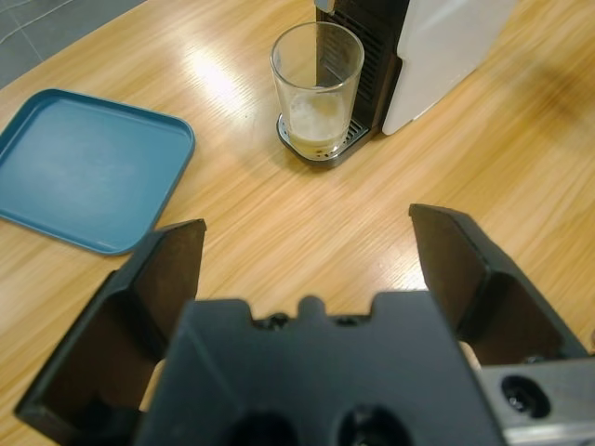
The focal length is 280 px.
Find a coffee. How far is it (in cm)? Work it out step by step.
Pixel: (316, 125)
Edge pixels: (288, 123), (348, 123)
Apparent size = 348 - 288 = 60 px
Actual size ≈ 5.5 cm
Depth = focal length × actual size / apparent size = 280 × 5.5 / 60 = 25.7 cm
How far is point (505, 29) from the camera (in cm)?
36.1
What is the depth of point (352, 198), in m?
0.29
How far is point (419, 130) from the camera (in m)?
0.31
